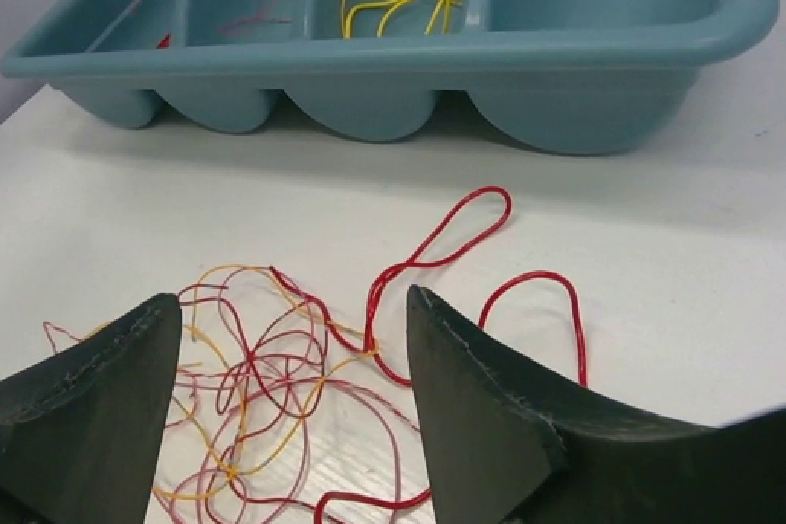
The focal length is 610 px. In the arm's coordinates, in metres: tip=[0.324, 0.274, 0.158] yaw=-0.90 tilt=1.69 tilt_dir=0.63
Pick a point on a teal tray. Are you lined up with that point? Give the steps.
Teal tray: at (553, 86)
Spot straight below the gripper: (427, 509)
Error right in the image ≈ 0.097 m
Error up in the image ≈ 0.145 m
Image right, in the arm's axes = (cos(yaw), sin(yaw)) = (cos(-0.90), sin(-0.90)) = (0.622, -0.783)
Image up, in the arm's axes = (-sin(yaw), cos(yaw)) = (0.783, 0.622)
Move = error right × image right + error up × image up = 0.097 × (0.622, -0.783) + 0.145 × (0.783, 0.622) = (0.174, 0.014) m
New position = tip + move = (0.324, 0.274) + (0.174, 0.014) = (0.498, 0.288) m
Length of the move = √(0.174² + 0.014²) = 0.175 m
Lined up (within 0.02 m)? 0.175 ≥ 0.02, so no
